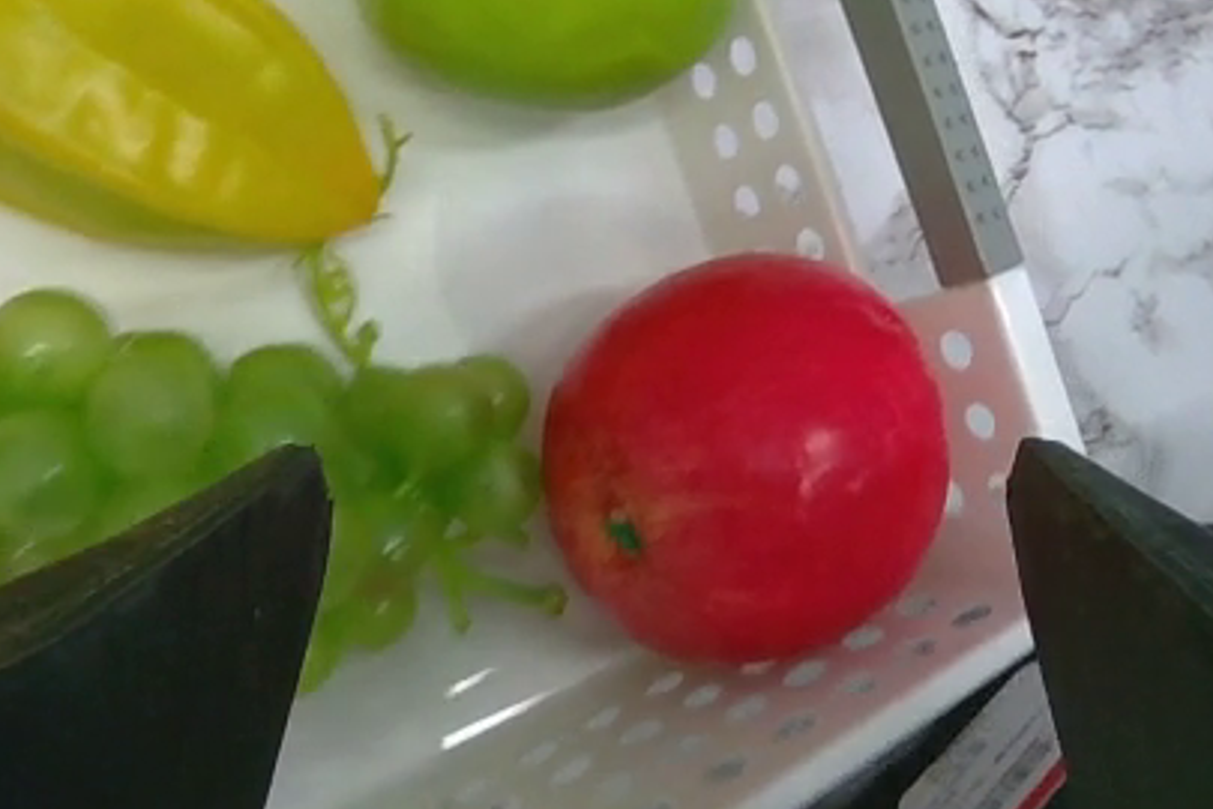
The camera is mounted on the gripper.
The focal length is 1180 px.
Imagine wiping the image blank with a sideways stroke beginning at the right border. Does the yellow fruit @ (64,34) vanish ahead of the centre point?
no
If the picture were flipped upside down, would the red apple @ (744,453) be above the yellow fruit @ (64,34)?
yes
If objects were handed over in order from the top of the image to the bottom, which of the yellow fruit @ (64,34) or the red apple @ (744,453) would be handed over last?
the red apple
